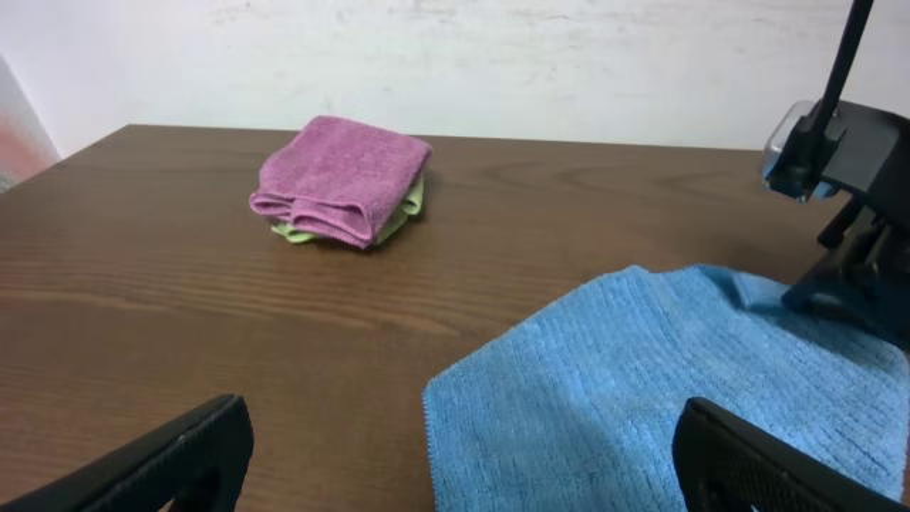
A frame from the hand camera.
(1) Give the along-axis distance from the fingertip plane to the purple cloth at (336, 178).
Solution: Something like 316 millimeters.
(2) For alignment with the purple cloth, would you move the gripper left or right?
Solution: Left, that's it.
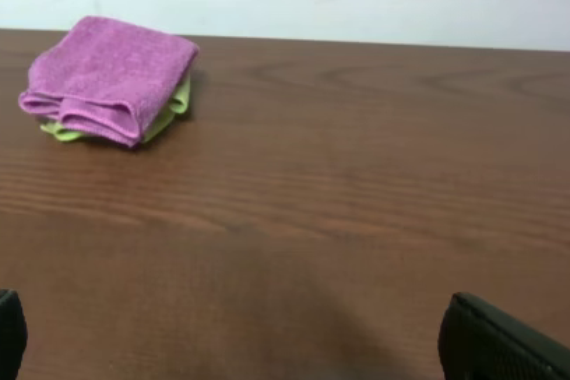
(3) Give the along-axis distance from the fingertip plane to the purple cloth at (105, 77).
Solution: Something like 316 millimeters.
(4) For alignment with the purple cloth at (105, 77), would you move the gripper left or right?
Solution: Left, that's it.
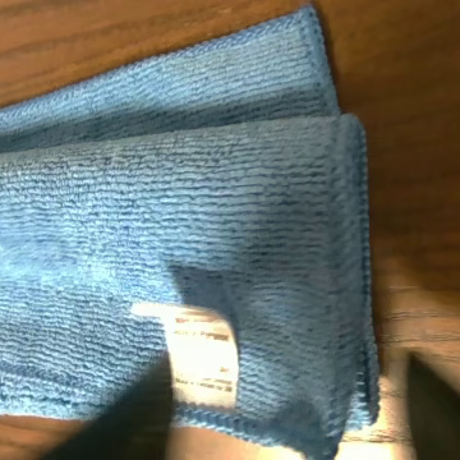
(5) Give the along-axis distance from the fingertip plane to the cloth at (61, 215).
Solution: Something like 37 millimeters.
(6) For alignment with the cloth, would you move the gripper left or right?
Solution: Left, that's it.
